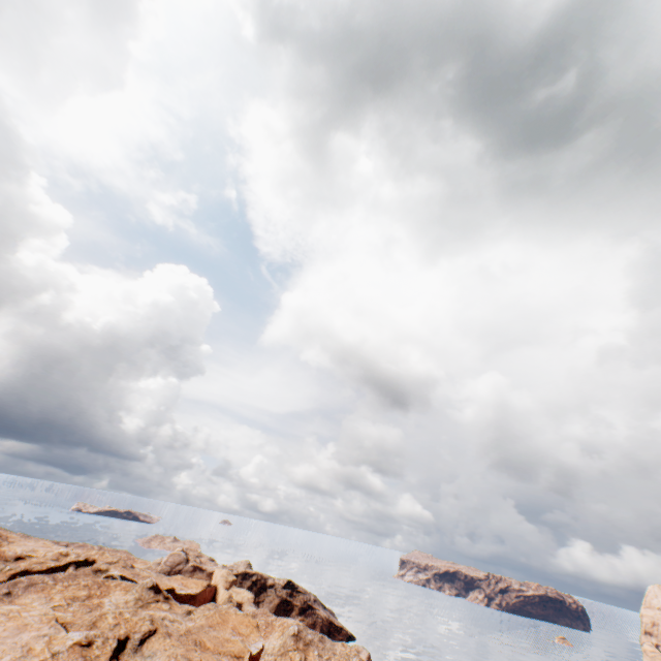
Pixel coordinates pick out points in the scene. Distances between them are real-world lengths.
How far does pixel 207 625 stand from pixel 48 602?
21.0 meters

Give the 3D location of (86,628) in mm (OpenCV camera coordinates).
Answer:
(-27299, 33301, 36938)

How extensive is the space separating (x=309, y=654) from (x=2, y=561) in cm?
5610

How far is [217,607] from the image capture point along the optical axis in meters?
59.6

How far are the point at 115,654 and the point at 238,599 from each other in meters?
49.2

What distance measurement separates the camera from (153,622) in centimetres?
4028

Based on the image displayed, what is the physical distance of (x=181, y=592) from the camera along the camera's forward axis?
65.6 meters

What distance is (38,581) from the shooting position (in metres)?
47.2

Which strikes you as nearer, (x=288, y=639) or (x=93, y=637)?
(x=93, y=637)

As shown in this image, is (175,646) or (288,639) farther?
(288,639)

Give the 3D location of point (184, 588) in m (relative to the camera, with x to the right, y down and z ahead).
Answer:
(-30.57, 53.90, 69.12)

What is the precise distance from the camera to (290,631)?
59500 millimetres

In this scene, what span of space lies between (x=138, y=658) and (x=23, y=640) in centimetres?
1113

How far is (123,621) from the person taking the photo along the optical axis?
38562 millimetres

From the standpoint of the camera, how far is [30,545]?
221 ft

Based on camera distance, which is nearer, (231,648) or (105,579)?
(231,648)

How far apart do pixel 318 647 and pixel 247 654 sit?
26419 mm

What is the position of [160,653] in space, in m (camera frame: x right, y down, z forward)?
(-18.39, 34.94, 35.78)

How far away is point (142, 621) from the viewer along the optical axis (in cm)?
3972

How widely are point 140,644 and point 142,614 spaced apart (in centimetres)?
522

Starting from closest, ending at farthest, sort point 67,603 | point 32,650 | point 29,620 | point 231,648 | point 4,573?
1. point 32,650
2. point 29,620
3. point 231,648
4. point 67,603
5. point 4,573

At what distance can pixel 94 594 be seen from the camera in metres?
49.9

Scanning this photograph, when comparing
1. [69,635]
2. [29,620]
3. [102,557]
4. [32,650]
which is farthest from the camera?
[102,557]
